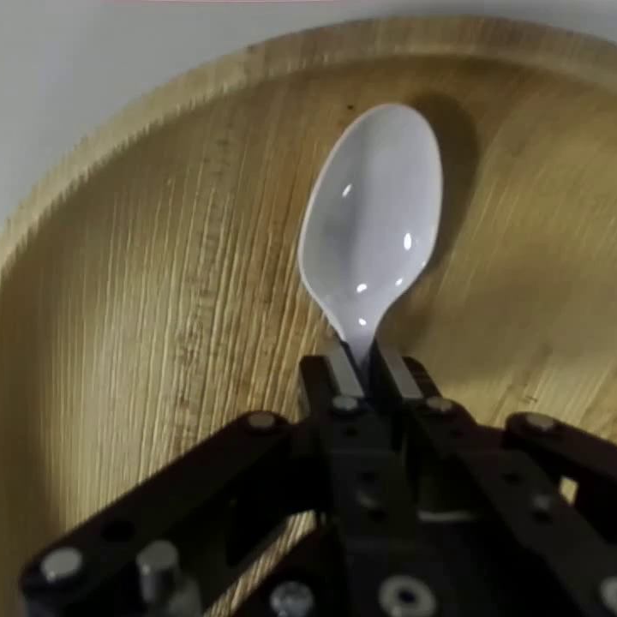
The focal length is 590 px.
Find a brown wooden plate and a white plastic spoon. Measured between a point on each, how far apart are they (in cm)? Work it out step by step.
Brown wooden plate: at (115, 326), depth ≈ 17.2 cm
White plastic spoon: at (375, 214), depth ≈ 15.4 cm
Offset across the image ≈ 7.8 cm
Depth offset = 17.2 - 15.4 = 1.8 cm
Straight-line distance = √(offset across the image² + depth offset²) = √(7.8² + 1.8²) = 8.0 cm
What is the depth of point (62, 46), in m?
0.157
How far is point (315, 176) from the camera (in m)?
0.157
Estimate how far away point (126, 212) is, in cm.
15.8
